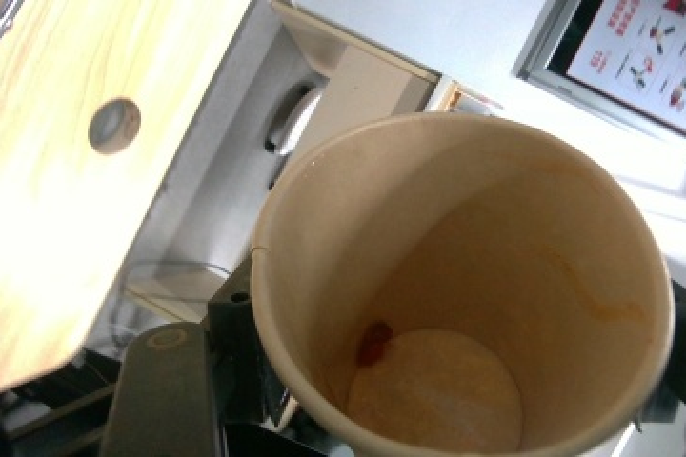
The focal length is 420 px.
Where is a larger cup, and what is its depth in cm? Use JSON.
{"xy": [464, 296], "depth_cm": 14.7}
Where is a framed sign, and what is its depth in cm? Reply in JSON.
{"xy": [677, 65], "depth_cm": 133.2}
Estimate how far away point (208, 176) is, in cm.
160.4
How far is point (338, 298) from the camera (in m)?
0.117
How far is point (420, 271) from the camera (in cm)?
14.2
